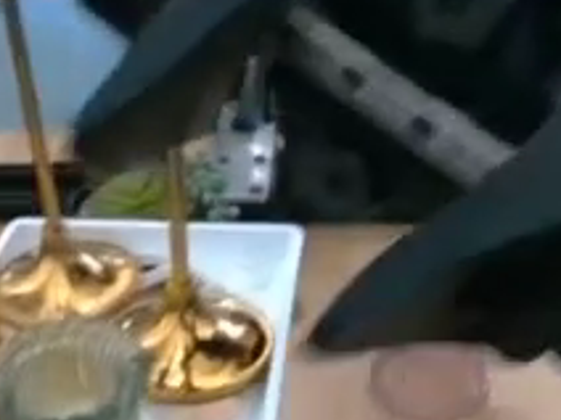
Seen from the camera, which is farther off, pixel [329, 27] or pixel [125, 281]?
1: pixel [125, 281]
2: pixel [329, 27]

1: pixel [125, 281]

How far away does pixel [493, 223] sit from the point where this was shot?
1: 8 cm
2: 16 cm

2: 16 cm

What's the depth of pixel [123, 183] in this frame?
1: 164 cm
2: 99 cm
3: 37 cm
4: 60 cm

4: 60 cm

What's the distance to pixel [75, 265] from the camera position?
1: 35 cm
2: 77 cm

1: 35 cm

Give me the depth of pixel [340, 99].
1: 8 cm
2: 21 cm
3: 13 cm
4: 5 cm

2: 21 cm

